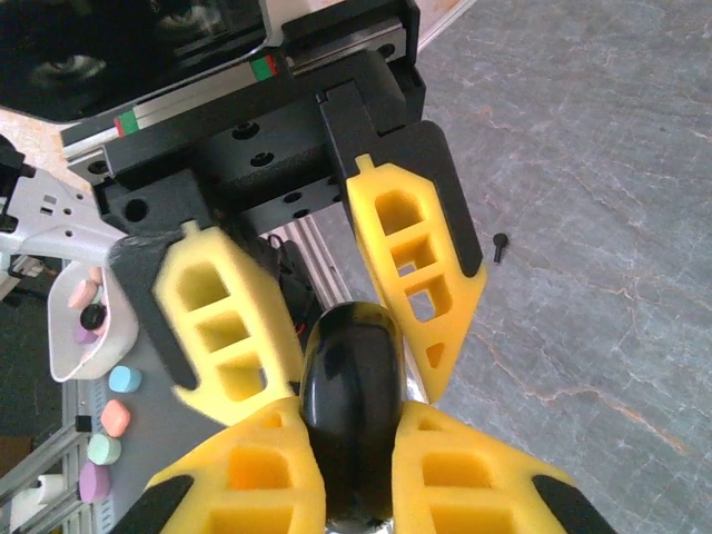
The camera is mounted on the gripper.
<question>In this picture, how far from the camera is the surface at (573, 89)? Round it.</question>
<answer>About 49 centimetres.</answer>
<question>Range to the surface at (408, 460)? Round it.</question>
<answer>I'd estimate 7 centimetres.</answer>
<question>distance camera the surface at (391, 272)
Round it.</question>
<answer>Looks like 10 centimetres.</answer>
<question>What's the z-distance of the surface at (246, 287) from the camera? Round it.</question>
<answer>About 10 centimetres from the camera.</answer>
<question>closer one? the surface at (21, 403) / the surface at (210, 223)</question>
<answer>The surface at (210, 223) is closest.</answer>
<question>Camera distance of the surface at (475, 177)? Round it.</question>
<answer>It's about 52 centimetres away.</answer>
<question>How far would I have to move to get from the surface at (408, 460) to the surface at (210, 223) in a straight line? Round it.</question>
<answer>Around 7 centimetres.</answer>
